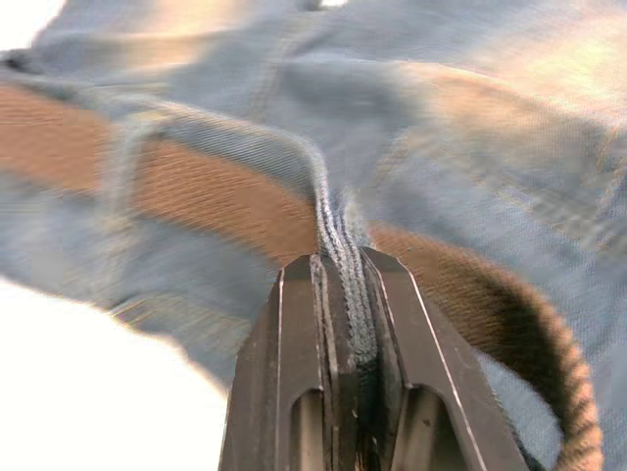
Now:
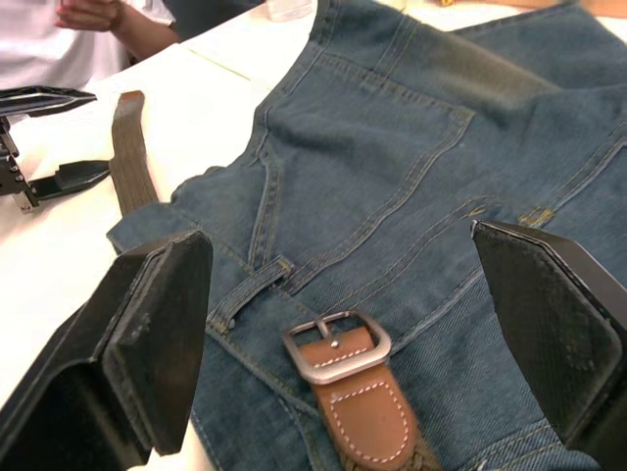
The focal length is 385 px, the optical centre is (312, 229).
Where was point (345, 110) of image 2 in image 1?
out of view
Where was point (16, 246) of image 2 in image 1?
out of view
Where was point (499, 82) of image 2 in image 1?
out of view
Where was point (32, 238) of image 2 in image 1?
out of view
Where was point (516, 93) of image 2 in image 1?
out of view
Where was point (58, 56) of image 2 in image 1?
out of view
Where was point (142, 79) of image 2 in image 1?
out of view
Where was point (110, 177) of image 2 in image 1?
out of view
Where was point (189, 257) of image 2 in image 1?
on the gripper
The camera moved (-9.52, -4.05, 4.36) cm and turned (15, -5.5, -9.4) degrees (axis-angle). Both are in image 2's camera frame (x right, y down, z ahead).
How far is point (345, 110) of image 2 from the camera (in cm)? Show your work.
In image 1: out of view, so can't triangulate
Depth by eye ≈ 33.2 cm
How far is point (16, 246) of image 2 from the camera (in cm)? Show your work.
In image 1: out of view, so can't triangulate
Depth by eye ≈ 31.3 cm
